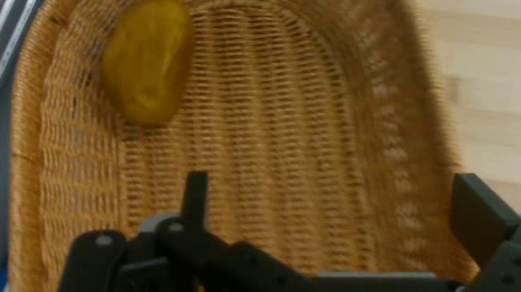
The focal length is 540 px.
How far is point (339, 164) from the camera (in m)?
0.376
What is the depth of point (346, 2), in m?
0.387
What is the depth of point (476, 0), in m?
0.408
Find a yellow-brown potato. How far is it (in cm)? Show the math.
Position in the image: (146, 73)
Edge pixels: (104, 47), (188, 71)
Size in pixels = √((188 − 104)² + (71 − 47)²) = 87 px
Physical size ≈ 6.0 cm
Distance from the camera = focal length × physical size / size in pixels = 540 × 6.0 / 87 = 37.2 cm
